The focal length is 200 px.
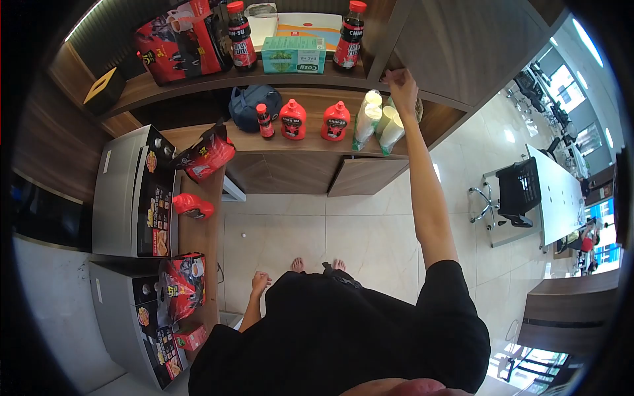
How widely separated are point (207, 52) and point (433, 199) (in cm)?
60.1

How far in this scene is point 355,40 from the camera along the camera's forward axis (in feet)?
1.170

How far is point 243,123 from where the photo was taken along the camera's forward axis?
799 mm

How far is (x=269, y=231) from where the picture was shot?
1.515 meters

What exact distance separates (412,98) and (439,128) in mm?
429

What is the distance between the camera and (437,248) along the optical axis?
0.288m

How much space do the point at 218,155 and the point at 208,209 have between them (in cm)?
21.3

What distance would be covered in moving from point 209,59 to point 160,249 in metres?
0.638

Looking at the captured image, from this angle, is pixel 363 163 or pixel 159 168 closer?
pixel 159 168

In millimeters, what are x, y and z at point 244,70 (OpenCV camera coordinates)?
(-198, -330, 429)

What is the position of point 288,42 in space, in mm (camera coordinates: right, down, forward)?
(-74, -358, 365)

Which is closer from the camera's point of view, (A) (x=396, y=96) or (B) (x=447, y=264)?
(B) (x=447, y=264)

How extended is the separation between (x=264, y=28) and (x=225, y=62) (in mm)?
187

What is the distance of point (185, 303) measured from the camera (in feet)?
1.660

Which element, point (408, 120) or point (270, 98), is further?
point (270, 98)

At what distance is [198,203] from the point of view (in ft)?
2.091

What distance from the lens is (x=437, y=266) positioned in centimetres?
26.8

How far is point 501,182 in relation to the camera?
130.9cm

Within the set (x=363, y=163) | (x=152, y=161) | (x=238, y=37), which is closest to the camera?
(x=238, y=37)

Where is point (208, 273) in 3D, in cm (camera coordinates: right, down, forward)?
(-45.4, 30.9, 68.8)

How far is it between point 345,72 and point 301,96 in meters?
0.479

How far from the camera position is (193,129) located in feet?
2.510

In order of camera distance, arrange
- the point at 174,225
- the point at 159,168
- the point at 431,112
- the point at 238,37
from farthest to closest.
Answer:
the point at 431,112 → the point at 174,225 → the point at 159,168 → the point at 238,37
